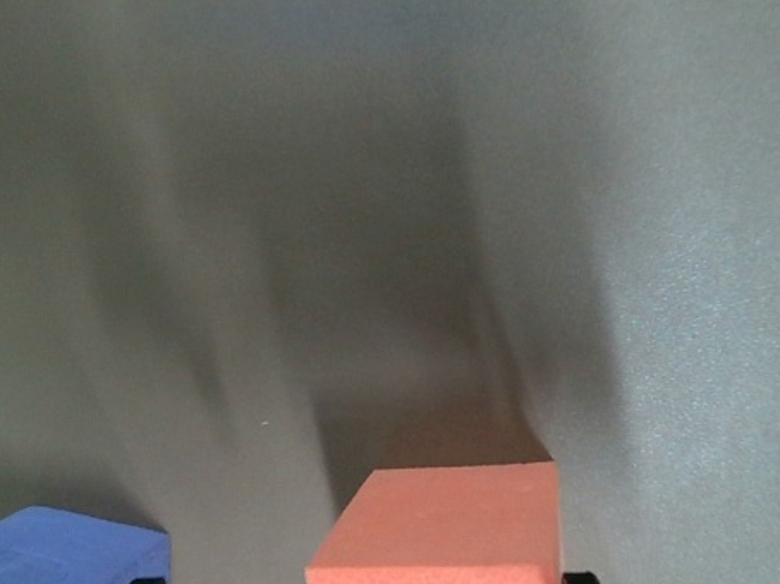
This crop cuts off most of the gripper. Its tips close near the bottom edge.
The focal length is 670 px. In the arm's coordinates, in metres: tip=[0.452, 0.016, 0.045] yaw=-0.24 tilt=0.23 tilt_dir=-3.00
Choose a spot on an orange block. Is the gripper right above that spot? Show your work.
Orange block: at (435, 574)
Where the gripper would land: (367, 583)
Gap right in the picture ≈ 0.018 m
Gap up in the picture ≈ 0.007 m
Picture right, in the arm's axes = (cos(yaw), sin(yaw)) = (cos(-0.24), sin(-0.24)) = (0.971, -0.238)
Picture up, in the arm's axes = (-sin(yaw), cos(yaw)) = (0.238, 0.971)
Move = gap right × picture right + gap up × picture up = 0.018 × (0.971, -0.238) + 0.007 × (0.238, 0.971) = (0.019, 0.003) m
Target = tip + move = (0.452, 0.016) + (0.019, 0.003) = (0.471, 0.019) m
Length of the move = √(0.019² + 0.003²) = 0.019 m
Lined up (within 0.02 m)? 0.019 < 0.02, so yes
